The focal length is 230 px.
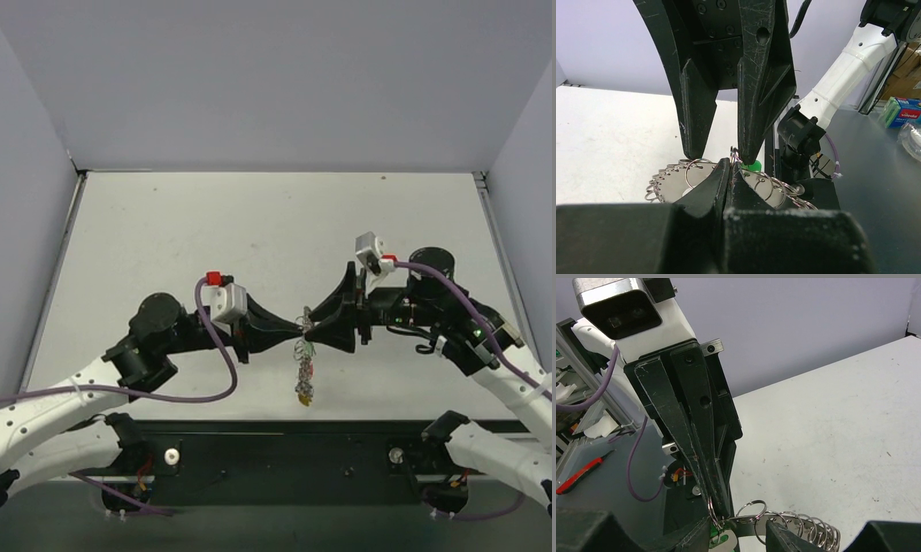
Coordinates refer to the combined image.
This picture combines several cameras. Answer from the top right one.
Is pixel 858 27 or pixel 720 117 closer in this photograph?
pixel 858 27

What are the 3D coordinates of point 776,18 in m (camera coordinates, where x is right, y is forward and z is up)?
(0.023, 0.132, 0.072)

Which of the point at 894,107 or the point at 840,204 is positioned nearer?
the point at 840,204

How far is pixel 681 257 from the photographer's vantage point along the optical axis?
0.042 m

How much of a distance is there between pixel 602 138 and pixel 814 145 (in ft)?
1.715

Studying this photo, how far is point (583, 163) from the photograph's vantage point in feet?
1.695

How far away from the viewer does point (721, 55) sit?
0.550ft

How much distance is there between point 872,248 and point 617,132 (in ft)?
2.118

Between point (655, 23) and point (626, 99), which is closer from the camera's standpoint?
point (655, 23)

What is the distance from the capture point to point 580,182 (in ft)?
1.582

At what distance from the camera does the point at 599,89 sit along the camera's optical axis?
741 mm

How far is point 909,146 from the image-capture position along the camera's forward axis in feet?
1.937

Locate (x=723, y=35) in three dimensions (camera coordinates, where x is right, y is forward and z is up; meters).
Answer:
(-0.009, 0.156, 0.072)

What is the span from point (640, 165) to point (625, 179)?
0.045 meters

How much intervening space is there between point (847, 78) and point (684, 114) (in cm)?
34.6

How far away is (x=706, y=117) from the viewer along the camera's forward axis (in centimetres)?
17.9

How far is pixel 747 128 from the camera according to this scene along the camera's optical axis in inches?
5.65
